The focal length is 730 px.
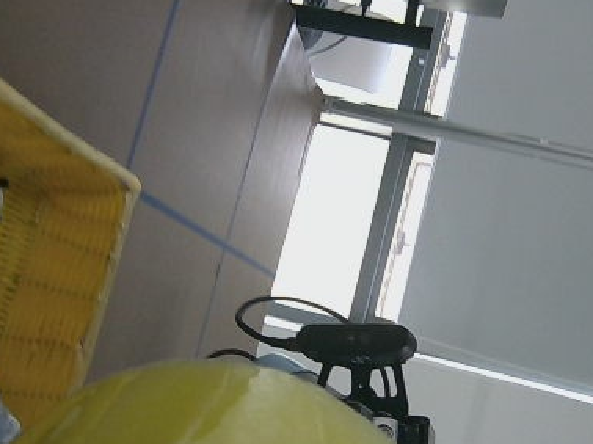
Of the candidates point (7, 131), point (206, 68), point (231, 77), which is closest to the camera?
point (7, 131)

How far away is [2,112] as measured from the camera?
466 millimetres

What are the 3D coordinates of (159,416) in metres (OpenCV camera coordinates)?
(-0.021, 0.030, 0.112)

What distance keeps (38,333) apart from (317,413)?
51.0cm

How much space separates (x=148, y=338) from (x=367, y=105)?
78.3 centimetres

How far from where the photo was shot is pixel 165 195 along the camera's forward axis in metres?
0.841

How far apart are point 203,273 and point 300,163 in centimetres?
42.4

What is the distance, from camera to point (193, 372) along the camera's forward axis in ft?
0.455

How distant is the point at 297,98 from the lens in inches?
49.87

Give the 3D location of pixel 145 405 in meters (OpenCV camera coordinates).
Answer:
(-0.024, 0.029, 0.118)

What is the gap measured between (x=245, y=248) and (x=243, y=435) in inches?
40.86

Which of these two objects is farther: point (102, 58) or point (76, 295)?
point (102, 58)

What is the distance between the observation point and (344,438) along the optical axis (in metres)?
0.120

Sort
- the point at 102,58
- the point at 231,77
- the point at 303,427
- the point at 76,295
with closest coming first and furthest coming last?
the point at 303,427
the point at 76,295
the point at 102,58
the point at 231,77

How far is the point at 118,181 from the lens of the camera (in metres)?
0.595

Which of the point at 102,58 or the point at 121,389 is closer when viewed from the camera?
the point at 121,389

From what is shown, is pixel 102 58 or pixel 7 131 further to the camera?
pixel 102 58

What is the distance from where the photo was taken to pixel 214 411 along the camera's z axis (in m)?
0.115

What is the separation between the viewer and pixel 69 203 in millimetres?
609

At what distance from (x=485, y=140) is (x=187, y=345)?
0.905m

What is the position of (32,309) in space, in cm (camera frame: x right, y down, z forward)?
(-20.8, 7.0, 59.4)

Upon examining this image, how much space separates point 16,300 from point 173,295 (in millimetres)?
329

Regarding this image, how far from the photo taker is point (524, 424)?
166.4 cm
